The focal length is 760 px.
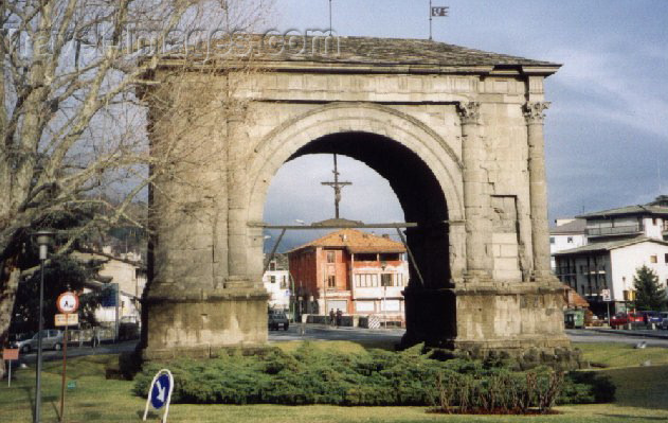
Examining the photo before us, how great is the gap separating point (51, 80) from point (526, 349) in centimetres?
1567

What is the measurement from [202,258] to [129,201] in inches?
133

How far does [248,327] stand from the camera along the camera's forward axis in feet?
74.3

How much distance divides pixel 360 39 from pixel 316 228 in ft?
26.0

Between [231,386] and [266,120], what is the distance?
924cm

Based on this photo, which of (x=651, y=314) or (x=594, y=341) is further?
(x=651, y=314)

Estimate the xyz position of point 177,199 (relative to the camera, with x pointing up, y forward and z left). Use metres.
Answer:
(0.35, 22.61, 4.65)

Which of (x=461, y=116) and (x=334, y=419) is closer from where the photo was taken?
(x=334, y=419)

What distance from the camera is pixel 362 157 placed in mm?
28477

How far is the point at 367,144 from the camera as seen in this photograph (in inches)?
1035

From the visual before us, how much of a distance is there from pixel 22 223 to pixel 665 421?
1549cm

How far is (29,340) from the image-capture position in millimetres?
41594

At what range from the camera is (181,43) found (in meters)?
21.7

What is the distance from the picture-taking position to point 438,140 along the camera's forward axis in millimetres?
24471

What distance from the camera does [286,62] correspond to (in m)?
23.5

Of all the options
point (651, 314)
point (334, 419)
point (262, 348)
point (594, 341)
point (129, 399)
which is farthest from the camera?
point (651, 314)

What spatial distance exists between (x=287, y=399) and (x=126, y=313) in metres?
60.0

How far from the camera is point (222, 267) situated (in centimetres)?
2300

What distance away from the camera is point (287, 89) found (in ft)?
78.0

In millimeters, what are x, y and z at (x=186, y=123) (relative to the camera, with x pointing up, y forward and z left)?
(2480, 21419, 4147)

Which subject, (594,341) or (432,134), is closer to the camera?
(432,134)

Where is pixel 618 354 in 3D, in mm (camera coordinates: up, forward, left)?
(-4770, 25389, -9512)

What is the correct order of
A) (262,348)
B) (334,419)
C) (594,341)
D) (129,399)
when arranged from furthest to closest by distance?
(594,341)
(262,348)
(129,399)
(334,419)
